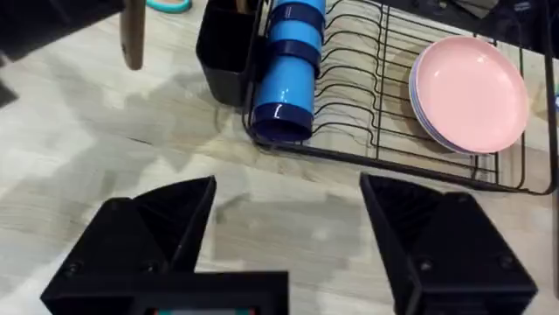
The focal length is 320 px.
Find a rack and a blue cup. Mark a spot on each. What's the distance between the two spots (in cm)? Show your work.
Rack: pixel (377, 98), depth ≈ 48.5 cm
Blue cup: pixel (288, 71), depth ≈ 37.2 cm
Difference in the image plane ≈ 13.7 cm
Depth difference = 48.5 − 37.2 = 11.3 cm
Distance = √(difference in the image plane² + depth difference²) = √(13.7² + 11.3²) = 17.8 cm
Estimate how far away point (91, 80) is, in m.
0.418
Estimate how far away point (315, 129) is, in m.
0.458
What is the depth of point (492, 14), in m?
1.638
